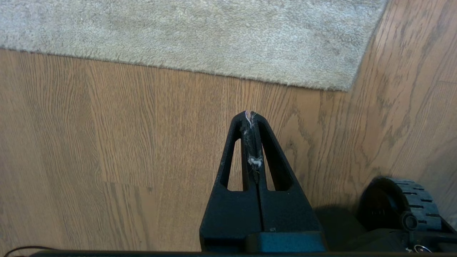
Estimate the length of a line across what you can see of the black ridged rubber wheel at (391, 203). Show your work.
Physical size ~ 14.5 cm
Edge pixels: (359, 203), (435, 204)
Apparent size = sqrt((435 - 359)**2 + (204 - 203)**2) = 76 px
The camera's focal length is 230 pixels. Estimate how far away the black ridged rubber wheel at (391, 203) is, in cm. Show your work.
Depth = focal length * physical size / apparent size = 230 * 14.5 / 76 = 43.9 cm
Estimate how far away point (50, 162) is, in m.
0.539
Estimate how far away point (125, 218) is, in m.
0.600
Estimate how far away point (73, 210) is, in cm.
60.0
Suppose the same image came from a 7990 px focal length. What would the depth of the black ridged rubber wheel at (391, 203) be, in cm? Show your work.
Depth = focal length * physical size / apparent size = 7990 * 14.5 / 76 = 1524.4 cm
